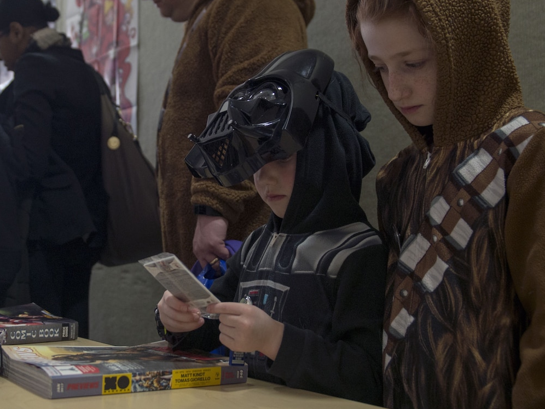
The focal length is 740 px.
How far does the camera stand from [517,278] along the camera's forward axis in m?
1.07

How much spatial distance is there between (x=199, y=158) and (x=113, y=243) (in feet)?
3.47

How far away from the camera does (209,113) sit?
6.82 ft

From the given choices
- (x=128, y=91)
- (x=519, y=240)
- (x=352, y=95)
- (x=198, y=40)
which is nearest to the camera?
(x=519, y=240)

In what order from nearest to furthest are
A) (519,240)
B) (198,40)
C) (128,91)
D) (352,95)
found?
(519,240), (352,95), (198,40), (128,91)

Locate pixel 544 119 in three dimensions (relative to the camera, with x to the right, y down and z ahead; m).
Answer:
(0.40, -0.12, 1.12)

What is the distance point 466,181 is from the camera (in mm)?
1140

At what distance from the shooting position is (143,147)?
3261mm

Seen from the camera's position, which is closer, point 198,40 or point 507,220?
point 507,220

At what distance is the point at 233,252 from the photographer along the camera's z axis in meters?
1.79

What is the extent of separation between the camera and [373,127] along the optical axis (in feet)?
6.96

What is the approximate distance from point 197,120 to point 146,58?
1.27 metres

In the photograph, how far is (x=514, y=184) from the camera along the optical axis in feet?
3.56

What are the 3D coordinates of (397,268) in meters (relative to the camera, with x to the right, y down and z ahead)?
(0.20, 0.10, 1.20)

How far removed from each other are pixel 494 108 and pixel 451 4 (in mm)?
176

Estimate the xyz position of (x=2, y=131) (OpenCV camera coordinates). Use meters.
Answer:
(-0.79, -0.21, 2.11)

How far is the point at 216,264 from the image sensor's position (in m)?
1.76

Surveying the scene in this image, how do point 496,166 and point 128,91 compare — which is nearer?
point 496,166

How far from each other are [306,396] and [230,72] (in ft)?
3.49

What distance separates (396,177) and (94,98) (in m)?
1.26

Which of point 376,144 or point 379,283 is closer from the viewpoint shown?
point 379,283

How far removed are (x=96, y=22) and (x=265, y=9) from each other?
1.89 m

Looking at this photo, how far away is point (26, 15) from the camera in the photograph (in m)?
2.40
